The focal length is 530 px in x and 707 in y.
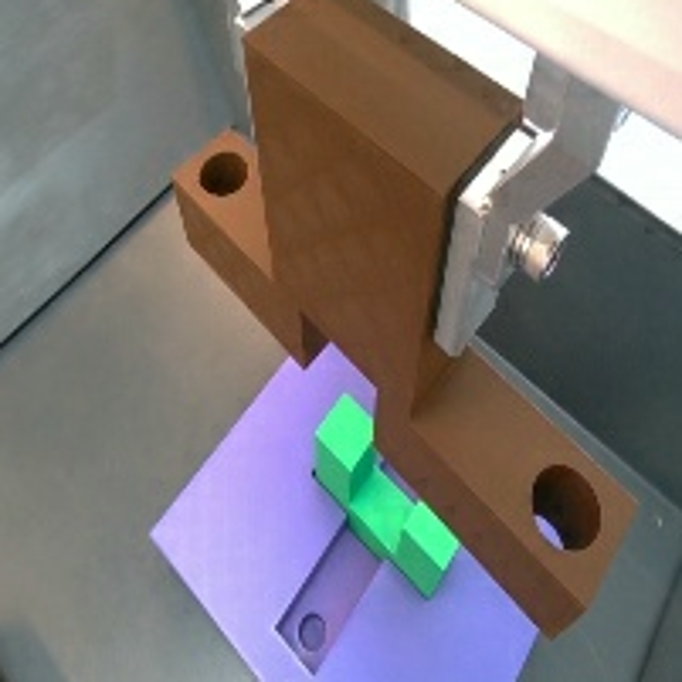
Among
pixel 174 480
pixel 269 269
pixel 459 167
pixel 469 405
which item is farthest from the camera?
pixel 174 480

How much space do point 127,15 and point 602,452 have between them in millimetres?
537

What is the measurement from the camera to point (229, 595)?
34.6cm

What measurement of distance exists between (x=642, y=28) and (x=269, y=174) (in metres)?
0.098

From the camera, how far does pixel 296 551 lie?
35.9cm

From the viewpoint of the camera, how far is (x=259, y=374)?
1.556 ft

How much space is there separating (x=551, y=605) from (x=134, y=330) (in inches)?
16.90

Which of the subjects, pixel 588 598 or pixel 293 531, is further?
pixel 293 531

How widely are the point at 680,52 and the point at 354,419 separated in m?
0.287

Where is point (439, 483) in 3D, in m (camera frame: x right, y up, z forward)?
(0.030, -0.033, 0.162)

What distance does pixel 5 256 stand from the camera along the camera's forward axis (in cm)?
47.4

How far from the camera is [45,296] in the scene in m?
0.494

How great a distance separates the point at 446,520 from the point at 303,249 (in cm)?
8.1

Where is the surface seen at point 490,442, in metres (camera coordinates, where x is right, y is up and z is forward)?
(0.044, -0.022, 0.156)

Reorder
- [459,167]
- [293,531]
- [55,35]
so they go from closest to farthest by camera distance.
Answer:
[459,167] → [293,531] → [55,35]

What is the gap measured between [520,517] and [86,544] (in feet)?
1.224

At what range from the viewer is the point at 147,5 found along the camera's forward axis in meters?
0.523

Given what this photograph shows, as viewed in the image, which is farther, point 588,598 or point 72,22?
point 72,22

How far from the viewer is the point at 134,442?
1.462 ft

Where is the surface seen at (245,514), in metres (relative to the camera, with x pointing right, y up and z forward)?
(-0.066, -0.091, 0.369)

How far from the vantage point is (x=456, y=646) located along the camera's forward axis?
1.105 feet

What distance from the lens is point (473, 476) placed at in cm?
15.1

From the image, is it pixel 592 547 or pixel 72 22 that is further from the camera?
pixel 72 22
